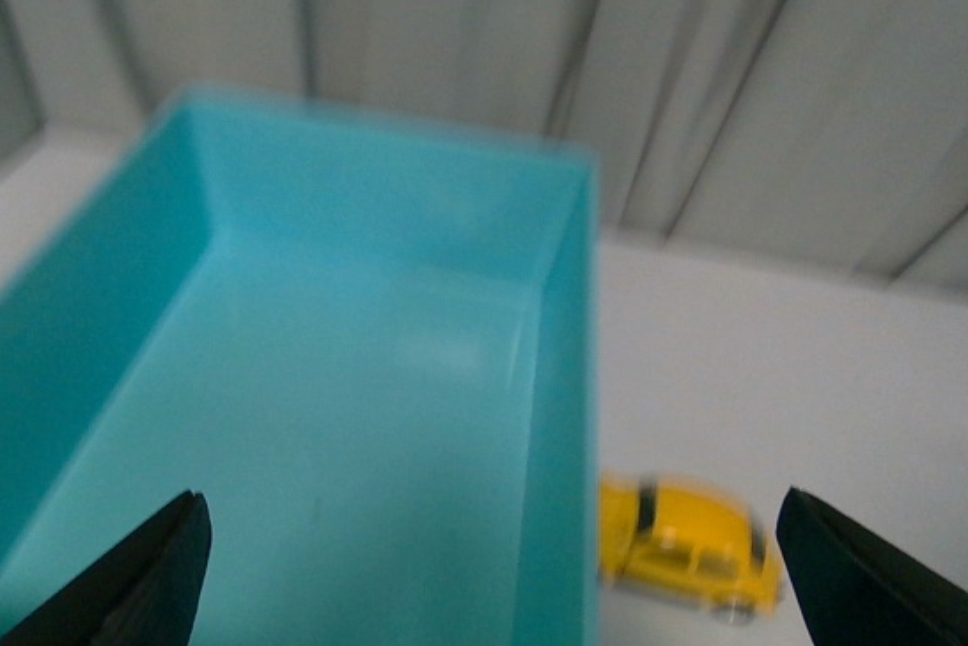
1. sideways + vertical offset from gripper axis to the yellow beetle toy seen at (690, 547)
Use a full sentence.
The alignment correction needed for the yellow beetle toy seen at (690, 547) in the gripper's own frame is 10.6 centimetres to the right and 15.4 centimetres down.
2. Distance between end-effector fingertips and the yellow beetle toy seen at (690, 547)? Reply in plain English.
Straight-line range from the fingertips to the yellow beetle toy seen at (690, 547): 23.3 centimetres.
